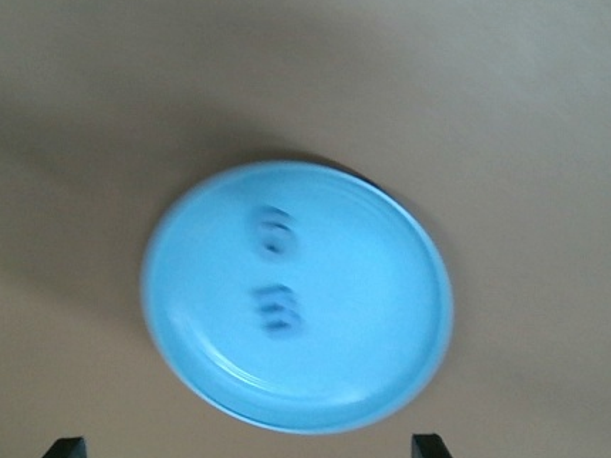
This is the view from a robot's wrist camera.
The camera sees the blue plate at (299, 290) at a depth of 36.9 centimeters.
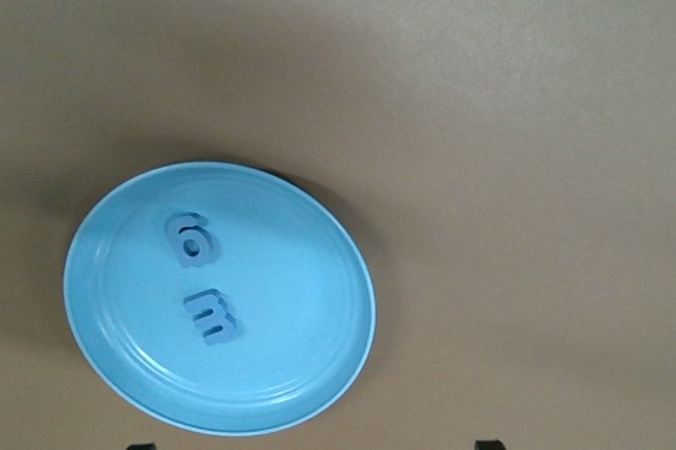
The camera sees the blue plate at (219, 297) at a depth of 35.2 centimeters.
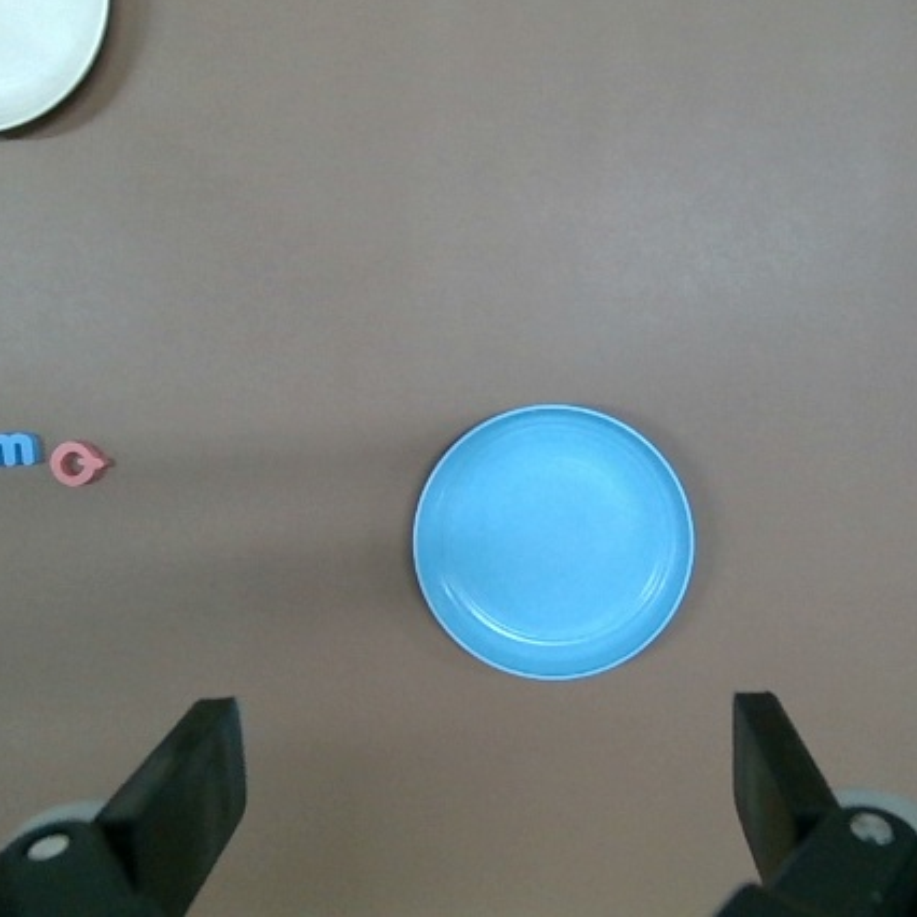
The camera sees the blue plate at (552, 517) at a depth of 60.0 centimeters.
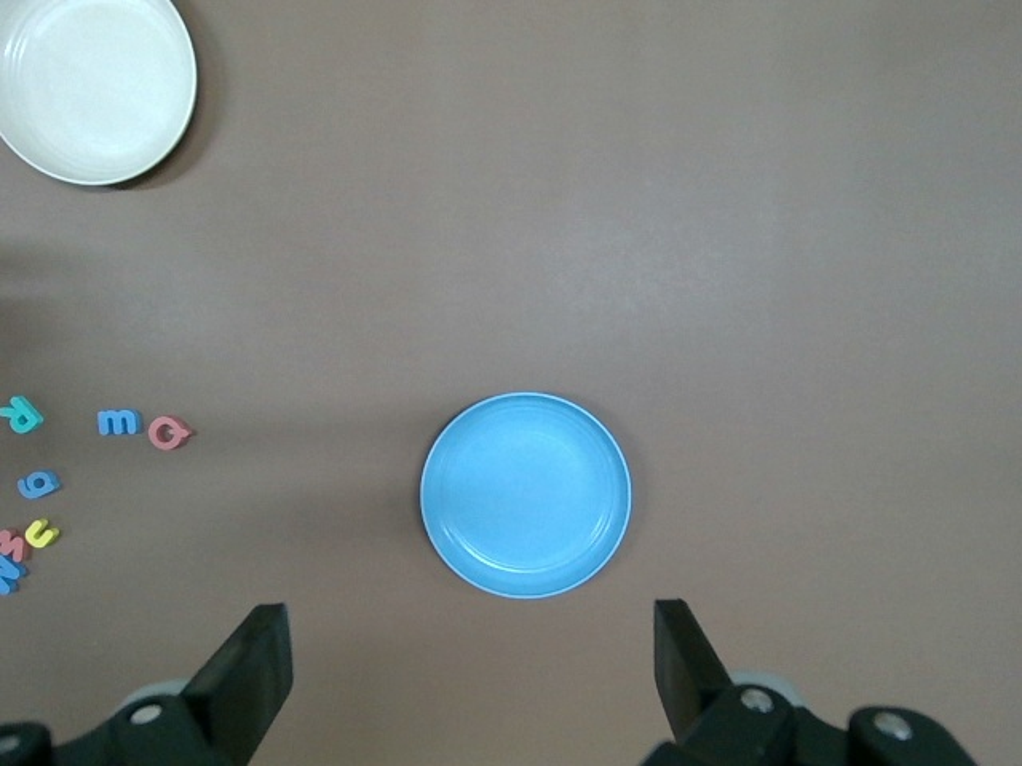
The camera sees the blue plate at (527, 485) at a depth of 59.3 centimeters.
